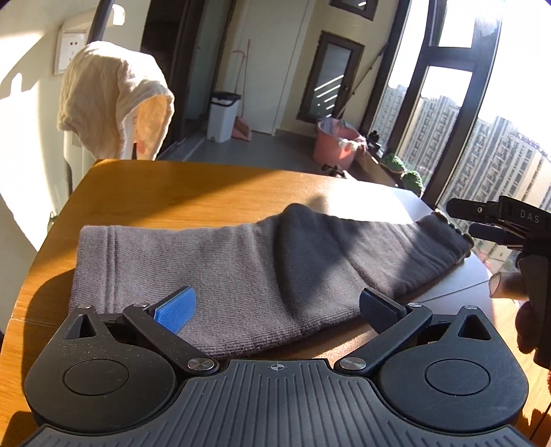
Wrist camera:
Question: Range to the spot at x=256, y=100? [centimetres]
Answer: 222.5

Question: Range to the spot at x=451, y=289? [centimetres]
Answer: 23.7

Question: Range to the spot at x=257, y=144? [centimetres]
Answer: 205.6

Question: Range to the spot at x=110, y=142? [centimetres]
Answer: 31.5

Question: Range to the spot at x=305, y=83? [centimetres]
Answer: 220.0

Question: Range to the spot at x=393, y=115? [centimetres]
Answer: 190.4

